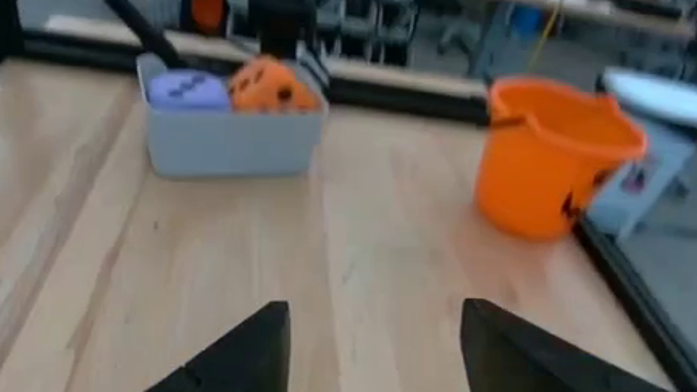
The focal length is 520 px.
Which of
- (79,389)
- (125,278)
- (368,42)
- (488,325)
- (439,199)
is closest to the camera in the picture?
(488,325)

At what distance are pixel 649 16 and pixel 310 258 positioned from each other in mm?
2491

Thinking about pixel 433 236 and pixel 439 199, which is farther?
pixel 439 199

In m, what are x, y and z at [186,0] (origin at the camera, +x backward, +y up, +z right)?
(-2.605, 0.963, -0.806)

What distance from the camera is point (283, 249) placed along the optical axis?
1.625 feet

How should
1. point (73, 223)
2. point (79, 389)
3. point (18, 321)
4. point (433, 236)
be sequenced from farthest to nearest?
point (433, 236)
point (73, 223)
point (18, 321)
point (79, 389)

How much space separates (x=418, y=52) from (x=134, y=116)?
3.12 m

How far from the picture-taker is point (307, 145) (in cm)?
58.3

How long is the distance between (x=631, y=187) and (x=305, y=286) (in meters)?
2.02

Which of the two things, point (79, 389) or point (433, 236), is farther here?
point (433, 236)

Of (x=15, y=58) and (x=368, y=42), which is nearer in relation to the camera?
(x=15, y=58)

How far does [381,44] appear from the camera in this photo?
7.781ft

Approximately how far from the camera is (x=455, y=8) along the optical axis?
3709mm

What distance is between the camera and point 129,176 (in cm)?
53.6

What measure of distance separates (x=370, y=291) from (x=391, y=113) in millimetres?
391

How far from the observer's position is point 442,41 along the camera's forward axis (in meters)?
3.76

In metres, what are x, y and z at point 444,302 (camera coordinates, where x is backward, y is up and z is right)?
(-0.483, -0.099, 0.088)

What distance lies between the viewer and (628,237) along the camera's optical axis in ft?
7.70

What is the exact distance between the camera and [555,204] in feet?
1.82

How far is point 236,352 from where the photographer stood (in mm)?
77

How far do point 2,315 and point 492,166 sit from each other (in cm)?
47.9

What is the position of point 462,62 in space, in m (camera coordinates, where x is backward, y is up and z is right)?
(-3.572, 0.884, 0.749)

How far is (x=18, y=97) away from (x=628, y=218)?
2227mm
